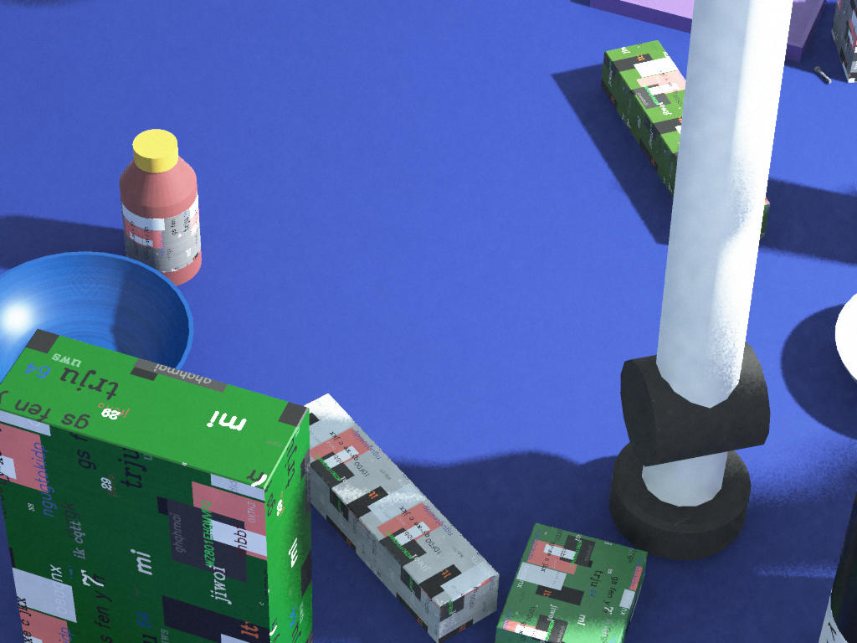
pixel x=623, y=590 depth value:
1.39 meters
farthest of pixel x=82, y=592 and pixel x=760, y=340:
pixel x=760, y=340
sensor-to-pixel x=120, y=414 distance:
1.23 meters
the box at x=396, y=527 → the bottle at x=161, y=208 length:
0.30 meters
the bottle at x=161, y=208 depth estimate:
1.55 meters
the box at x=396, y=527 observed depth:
1.41 meters
